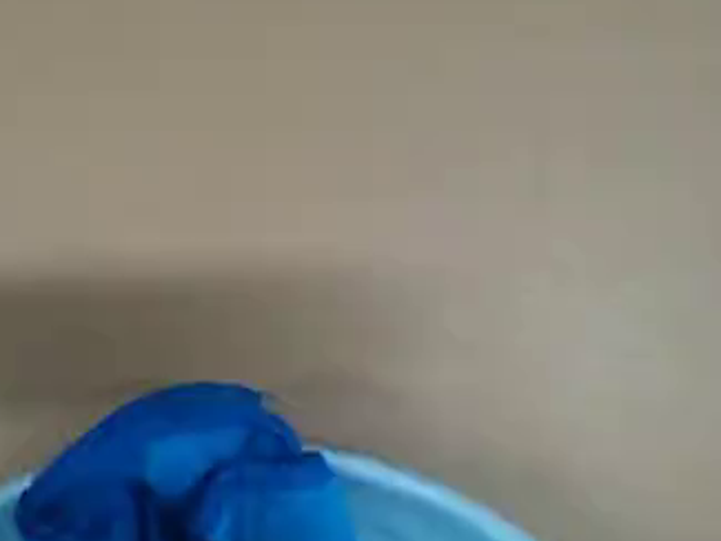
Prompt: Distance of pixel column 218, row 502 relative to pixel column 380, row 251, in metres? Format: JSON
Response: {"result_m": 0.077}

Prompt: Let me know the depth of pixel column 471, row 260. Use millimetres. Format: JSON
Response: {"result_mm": 192}

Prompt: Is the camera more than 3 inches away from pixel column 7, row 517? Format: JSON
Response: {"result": true}

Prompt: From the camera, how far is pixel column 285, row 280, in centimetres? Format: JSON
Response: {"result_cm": 18.8}

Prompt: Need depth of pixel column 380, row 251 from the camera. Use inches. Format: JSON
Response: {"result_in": 7.5}

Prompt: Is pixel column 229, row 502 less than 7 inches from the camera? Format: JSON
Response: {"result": true}

